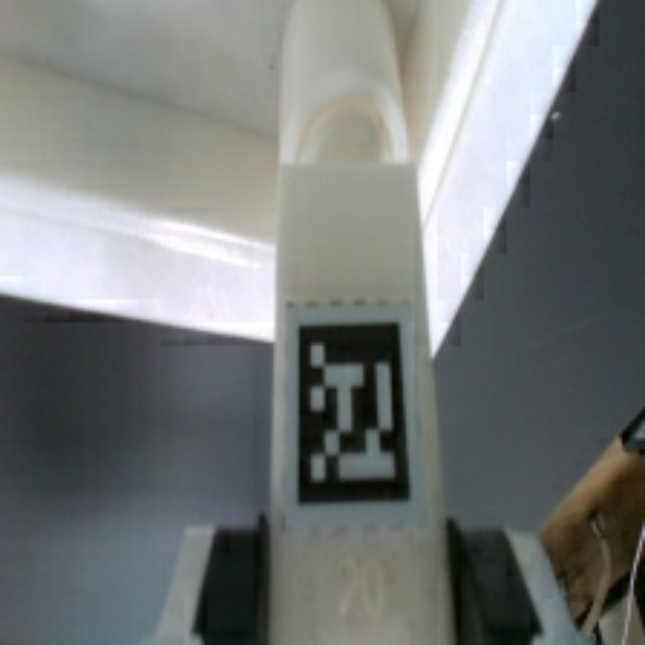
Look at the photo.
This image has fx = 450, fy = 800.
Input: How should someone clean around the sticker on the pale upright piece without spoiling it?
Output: Wipe gently, don't scrub
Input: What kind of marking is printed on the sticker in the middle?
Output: It has a black-and-white pattern of blocky squares, like a coded marker.
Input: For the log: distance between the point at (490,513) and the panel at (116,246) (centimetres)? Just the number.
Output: 24.6
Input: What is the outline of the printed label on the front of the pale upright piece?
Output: A tall rectangle
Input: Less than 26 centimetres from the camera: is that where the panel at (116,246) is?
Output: Yes
